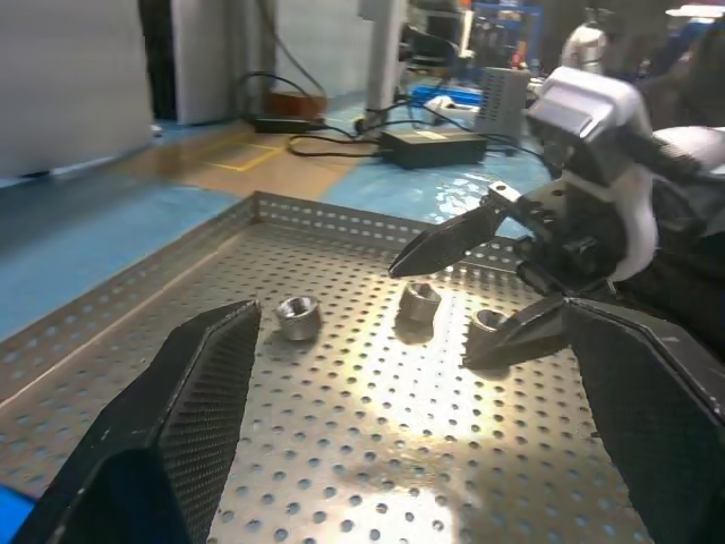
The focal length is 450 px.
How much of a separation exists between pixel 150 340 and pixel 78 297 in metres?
0.058

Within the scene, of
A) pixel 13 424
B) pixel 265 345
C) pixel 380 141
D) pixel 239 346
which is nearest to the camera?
pixel 239 346

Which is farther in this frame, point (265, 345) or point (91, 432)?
point (265, 345)

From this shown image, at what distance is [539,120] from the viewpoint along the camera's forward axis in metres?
0.217

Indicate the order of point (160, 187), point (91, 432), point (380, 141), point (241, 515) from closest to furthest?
point (91, 432), point (241, 515), point (160, 187), point (380, 141)

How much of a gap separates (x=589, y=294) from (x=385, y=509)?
0.552ft

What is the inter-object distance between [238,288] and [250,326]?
33.0 centimetres

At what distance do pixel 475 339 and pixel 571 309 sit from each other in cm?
26.9

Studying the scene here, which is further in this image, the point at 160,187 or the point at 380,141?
the point at 380,141

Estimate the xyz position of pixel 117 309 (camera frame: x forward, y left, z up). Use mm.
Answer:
(350, 198, -29)

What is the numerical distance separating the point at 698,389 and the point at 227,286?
398mm

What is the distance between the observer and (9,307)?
35.7cm

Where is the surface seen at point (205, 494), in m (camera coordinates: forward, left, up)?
(0.071, 0.026, -0.036)

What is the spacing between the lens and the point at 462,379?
329 millimetres

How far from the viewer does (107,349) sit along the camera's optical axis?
0.324 m

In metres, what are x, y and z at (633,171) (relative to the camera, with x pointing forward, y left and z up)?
(0.220, -0.136, 0.051)

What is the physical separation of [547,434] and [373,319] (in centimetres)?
16.7

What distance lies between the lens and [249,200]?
53.1 cm

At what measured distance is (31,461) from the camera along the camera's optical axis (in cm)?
24.1

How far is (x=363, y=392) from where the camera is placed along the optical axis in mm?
310

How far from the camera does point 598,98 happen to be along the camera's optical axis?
19.8cm

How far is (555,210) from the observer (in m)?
0.261

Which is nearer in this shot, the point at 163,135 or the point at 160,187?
the point at 160,187
